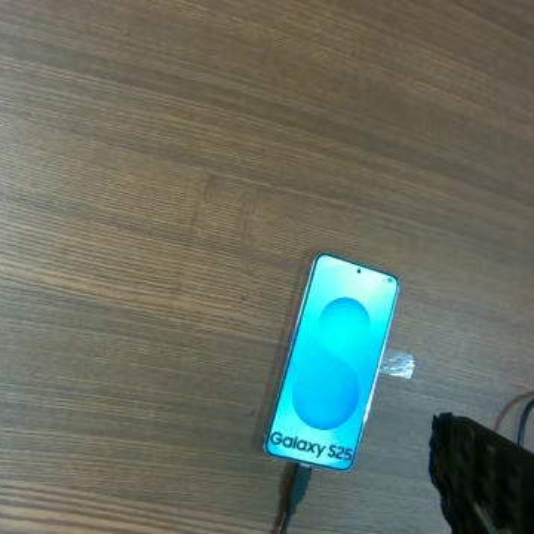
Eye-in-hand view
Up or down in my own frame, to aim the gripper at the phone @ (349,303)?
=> down
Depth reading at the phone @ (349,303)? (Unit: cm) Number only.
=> 34.5
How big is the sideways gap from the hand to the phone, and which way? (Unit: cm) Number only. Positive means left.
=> -9.6
